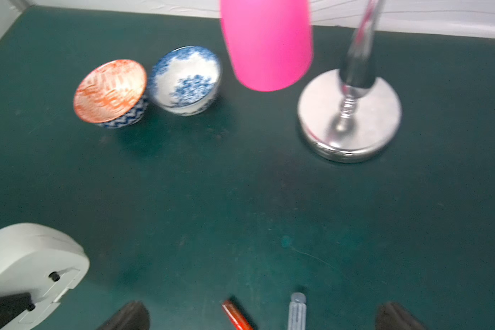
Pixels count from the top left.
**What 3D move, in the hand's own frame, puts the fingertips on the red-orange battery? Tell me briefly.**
Head 20 mm to the left, 178 mm down and 120 mm forward.

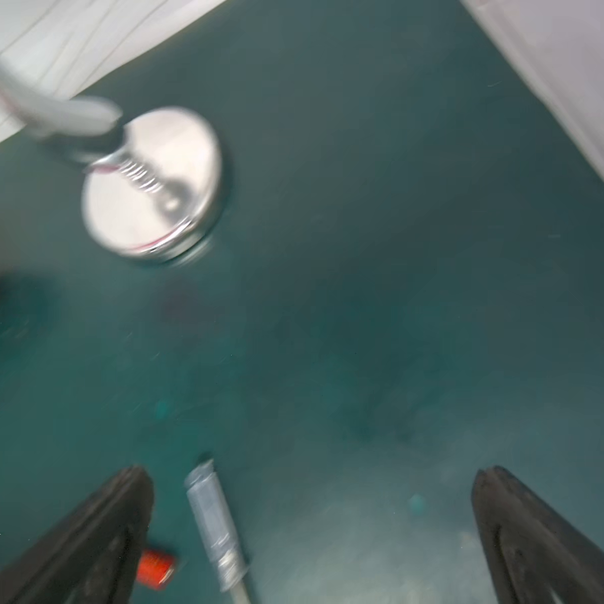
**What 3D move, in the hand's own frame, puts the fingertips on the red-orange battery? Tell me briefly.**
Head 115 mm to the left, 200 mm down and 80 mm forward.

